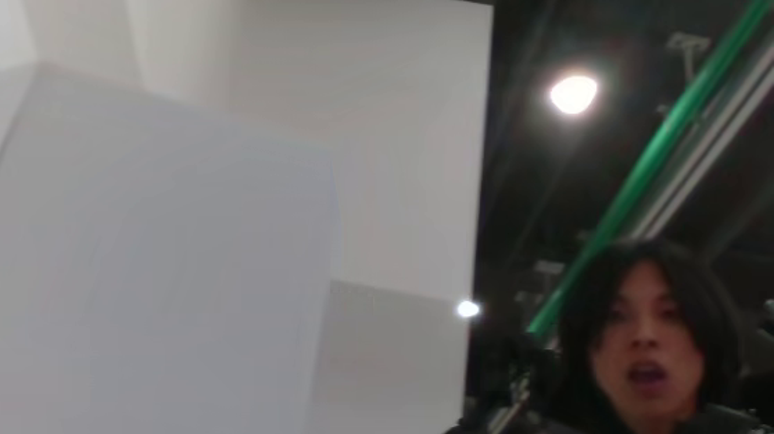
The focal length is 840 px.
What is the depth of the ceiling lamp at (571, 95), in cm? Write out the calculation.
True span ≈ 19.6 cm
Edge pixels: (558, 107), (592, 79)
Span in the image = √((592 − 558)² + (107 − 79)²) = 44 px
Depth = focal length × true span / span in the image = 840 × 19.6 / 44 = 374.2 cm
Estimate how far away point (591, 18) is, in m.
3.739
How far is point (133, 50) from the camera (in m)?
1.635
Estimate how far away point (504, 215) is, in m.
5.103
